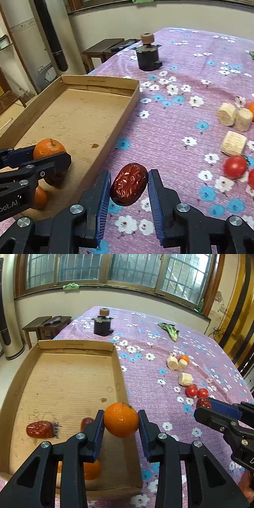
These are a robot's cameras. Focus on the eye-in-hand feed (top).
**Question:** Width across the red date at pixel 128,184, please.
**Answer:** 0.8 inches

